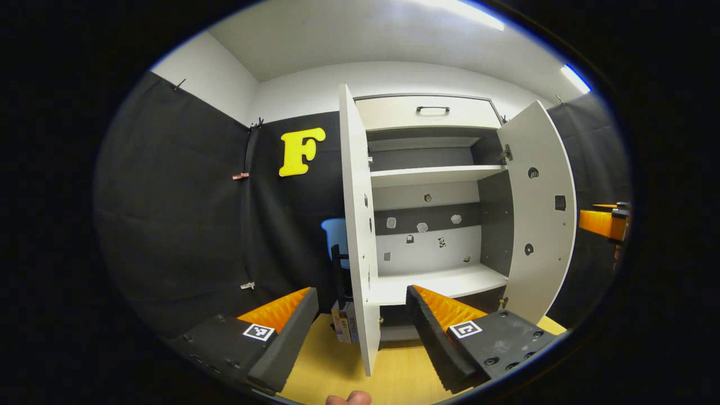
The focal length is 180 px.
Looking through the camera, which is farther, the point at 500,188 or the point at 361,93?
the point at 361,93

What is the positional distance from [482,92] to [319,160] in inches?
64.96

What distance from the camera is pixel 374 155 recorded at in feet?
2.618

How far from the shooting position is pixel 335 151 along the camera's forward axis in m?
0.952

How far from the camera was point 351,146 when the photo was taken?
0.283 metres

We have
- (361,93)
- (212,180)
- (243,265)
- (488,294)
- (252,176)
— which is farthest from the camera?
(361,93)

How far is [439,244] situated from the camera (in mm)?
745

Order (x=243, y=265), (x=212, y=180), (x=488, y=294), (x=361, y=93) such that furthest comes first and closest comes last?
1. (x=361, y=93)
2. (x=243, y=265)
3. (x=212, y=180)
4. (x=488, y=294)

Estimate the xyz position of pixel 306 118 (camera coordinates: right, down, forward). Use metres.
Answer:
(-0.345, -0.628, 1.004)

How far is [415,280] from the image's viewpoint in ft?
2.174

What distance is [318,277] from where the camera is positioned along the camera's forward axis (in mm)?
936

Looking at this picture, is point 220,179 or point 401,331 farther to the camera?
point 220,179

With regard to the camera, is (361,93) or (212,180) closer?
(212,180)

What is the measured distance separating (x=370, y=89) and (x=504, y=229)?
145.7 centimetres

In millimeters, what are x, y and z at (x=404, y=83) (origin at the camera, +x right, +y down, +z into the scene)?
(379, -1168, 1175)

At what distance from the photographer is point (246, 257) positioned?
83.3cm

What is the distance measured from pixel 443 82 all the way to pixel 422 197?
4.415 feet

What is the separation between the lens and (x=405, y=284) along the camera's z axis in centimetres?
62.7

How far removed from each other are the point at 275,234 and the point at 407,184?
2.473 ft

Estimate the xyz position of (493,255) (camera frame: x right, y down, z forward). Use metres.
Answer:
(0.557, 0.241, 0.569)

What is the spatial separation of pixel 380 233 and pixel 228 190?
83.0cm

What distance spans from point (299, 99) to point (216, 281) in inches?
60.53

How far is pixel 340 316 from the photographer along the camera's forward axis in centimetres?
60.1
